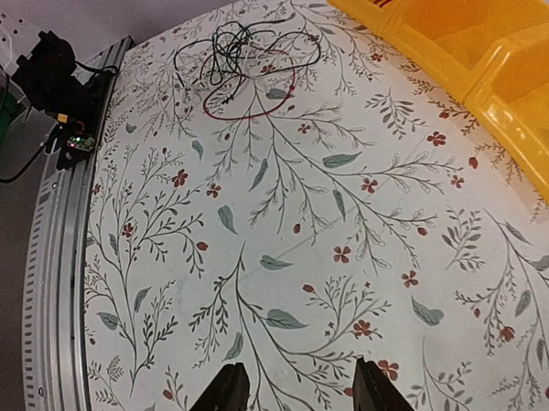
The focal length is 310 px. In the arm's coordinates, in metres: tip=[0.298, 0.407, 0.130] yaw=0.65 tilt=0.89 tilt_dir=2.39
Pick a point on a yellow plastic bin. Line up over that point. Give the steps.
Yellow plastic bin: pixel (529, 100)
Where the gripper would land: (333, 363)
Error right in the image ≈ 0.227 m
Error up in the image ≈ 0.217 m
Image right, in the arm's axes = (cos(yaw), sin(yaw)) = (cos(0.65), sin(0.65)) = (0.796, 0.605)
Image up, in the arm's axes = (-sin(yaw), cos(yaw)) = (-0.605, 0.796)
Move = error right × image right + error up × image up = 0.227 × (0.796, 0.605) + 0.217 × (-0.605, 0.796) = (0.049, 0.310) m
Goal = tip + move = (0.298, 0.407) + (0.049, 0.310) = (0.347, 0.717) m
Distance to move = √(0.049² + 0.310²) = 0.314 m
Lined up already (within 0.02 m)? 0.314 ≥ 0.02, so no
